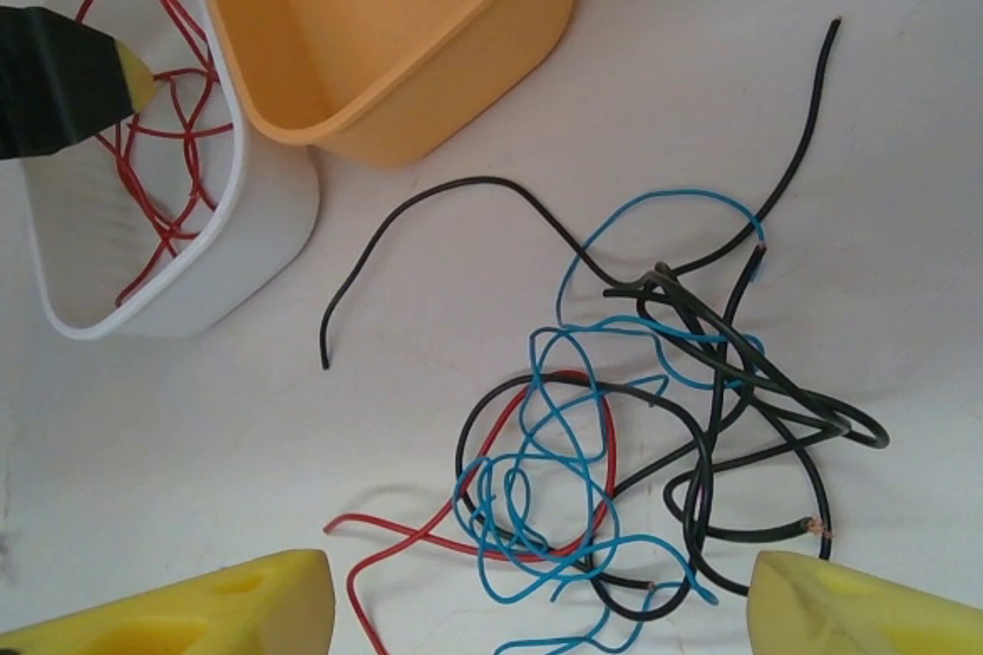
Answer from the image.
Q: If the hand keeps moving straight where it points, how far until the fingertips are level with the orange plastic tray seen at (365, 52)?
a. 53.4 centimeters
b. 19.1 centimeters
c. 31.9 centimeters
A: c
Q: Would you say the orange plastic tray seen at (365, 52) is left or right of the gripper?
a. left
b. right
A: a
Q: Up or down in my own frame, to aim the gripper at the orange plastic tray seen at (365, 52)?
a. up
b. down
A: a
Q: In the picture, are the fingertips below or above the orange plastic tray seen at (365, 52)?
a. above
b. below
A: b
